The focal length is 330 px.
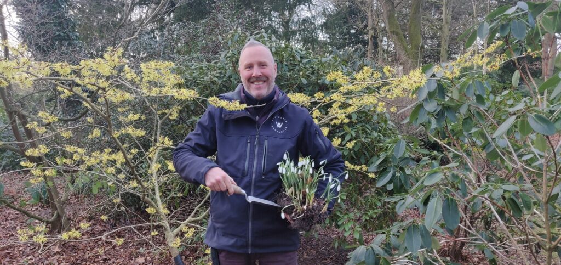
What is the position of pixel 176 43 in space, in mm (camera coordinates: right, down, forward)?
(-2148, -1838, 6812)

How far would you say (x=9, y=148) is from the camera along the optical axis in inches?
133

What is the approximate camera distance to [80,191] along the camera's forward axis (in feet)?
14.0

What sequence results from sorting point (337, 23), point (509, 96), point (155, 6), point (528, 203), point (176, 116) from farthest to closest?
point (337, 23)
point (155, 6)
point (176, 116)
point (509, 96)
point (528, 203)

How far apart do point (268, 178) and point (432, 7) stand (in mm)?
13744

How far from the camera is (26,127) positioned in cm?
372

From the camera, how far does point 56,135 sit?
4008 mm

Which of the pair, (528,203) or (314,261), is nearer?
(528,203)

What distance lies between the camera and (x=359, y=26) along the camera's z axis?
1210cm

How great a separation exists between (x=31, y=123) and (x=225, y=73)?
6.05ft

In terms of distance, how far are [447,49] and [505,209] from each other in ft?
32.9

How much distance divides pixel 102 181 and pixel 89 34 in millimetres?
7722

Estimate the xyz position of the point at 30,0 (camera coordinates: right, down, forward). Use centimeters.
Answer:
(-415, -218, 549)

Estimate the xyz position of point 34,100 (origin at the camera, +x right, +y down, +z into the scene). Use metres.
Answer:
(-3.78, -0.50, 5.09)

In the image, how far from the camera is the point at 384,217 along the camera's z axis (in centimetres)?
309

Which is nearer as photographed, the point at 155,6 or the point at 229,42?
the point at 229,42

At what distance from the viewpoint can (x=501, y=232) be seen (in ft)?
10.5

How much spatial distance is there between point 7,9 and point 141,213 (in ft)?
9.34

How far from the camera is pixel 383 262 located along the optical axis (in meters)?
1.43

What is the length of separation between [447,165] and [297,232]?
2.50 feet

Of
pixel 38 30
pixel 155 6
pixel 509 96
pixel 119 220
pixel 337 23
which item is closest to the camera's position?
pixel 509 96

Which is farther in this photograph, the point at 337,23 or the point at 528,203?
the point at 337,23

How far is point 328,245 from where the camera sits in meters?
3.95
